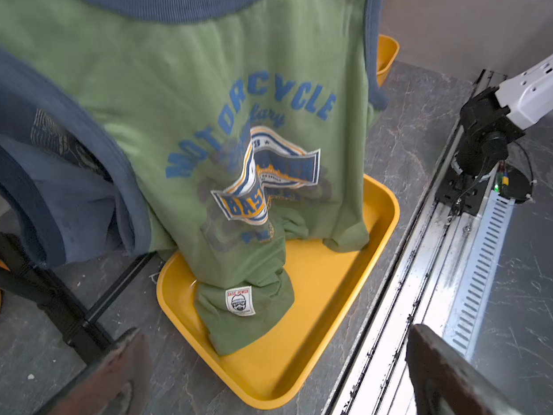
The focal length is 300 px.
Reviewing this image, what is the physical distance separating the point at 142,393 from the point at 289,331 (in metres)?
0.384

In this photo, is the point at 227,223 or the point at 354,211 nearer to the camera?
the point at 227,223

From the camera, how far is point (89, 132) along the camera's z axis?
0.205m

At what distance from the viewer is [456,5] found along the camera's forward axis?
0.661 meters

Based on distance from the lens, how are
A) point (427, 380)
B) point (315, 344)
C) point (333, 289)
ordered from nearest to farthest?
point (427, 380) < point (315, 344) < point (333, 289)

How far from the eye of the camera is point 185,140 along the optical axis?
23.6 cm

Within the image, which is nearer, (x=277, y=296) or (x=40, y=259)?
(x=40, y=259)

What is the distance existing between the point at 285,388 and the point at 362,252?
0.737 ft

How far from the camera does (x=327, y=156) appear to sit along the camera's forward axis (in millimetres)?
335

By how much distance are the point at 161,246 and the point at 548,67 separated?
1.804 ft

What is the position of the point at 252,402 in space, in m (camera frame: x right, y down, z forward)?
(-0.027, 0.207, 0.361)

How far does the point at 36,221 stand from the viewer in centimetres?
25.7

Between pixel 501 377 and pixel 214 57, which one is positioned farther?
pixel 501 377

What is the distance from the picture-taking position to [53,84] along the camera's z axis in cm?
17.8

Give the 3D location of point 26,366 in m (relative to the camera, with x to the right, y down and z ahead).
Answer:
(-0.378, 0.222, 0.472)

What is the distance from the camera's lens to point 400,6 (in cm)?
73.0

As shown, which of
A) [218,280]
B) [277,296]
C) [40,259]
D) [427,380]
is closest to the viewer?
[427,380]

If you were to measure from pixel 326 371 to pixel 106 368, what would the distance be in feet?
1.347

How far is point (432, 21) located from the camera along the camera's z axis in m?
0.711

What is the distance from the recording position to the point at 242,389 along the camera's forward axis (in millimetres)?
373

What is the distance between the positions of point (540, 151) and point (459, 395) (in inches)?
28.51

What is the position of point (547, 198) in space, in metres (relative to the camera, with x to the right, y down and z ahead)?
(0.488, -0.016, 0.536)

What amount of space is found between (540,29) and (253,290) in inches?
30.78
